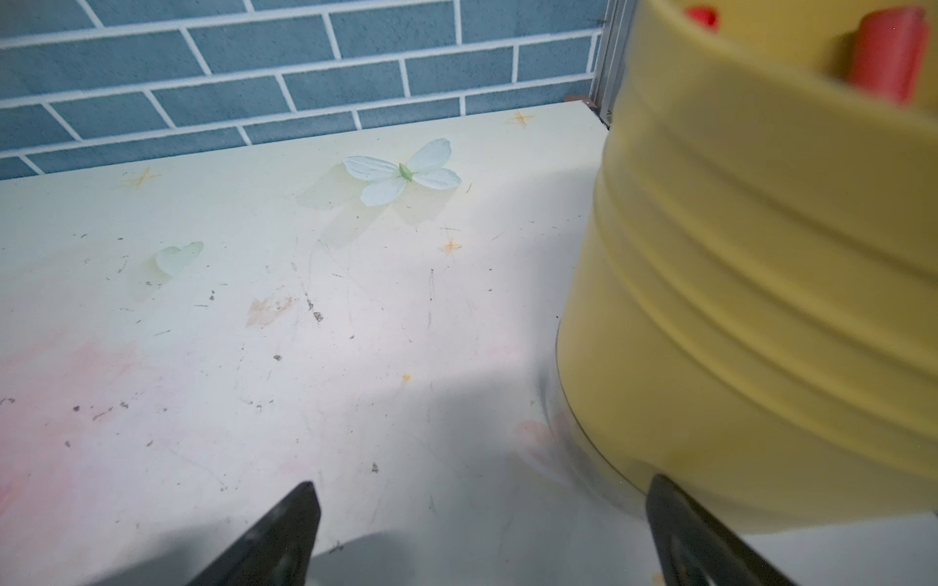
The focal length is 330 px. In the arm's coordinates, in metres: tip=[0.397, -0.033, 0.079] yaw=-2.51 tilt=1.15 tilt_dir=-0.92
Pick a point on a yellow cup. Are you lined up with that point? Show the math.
Yellow cup: pixel (763, 235)
Going straight down, the gripper lands at: (485, 522)
Offset right in the picture ≈ 0.042 m
Offset up in the picture ≈ 0.018 m
Picture right, in the arm's axes = (cos(yaw), sin(yaw)) = (cos(-2.51), sin(-2.51)) = (-0.807, -0.590)
Picture up, in the arm's axes = (-sin(yaw), cos(yaw)) = (0.590, -0.807)
Move = offset right * picture right + offset up * picture up = 0.042 * (-0.807, -0.590) + 0.018 * (0.590, -0.807) = (-0.023, -0.039) m
Target = tip + move = (0.397, -0.033) + (-0.023, -0.039) = (0.374, -0.072) m
Length of the move = sqrt((-0.023)^2 + (-0.039)^2) = 0.045 m
Lined up (within 0.02 m)? 0.045 >= 0.02, so no
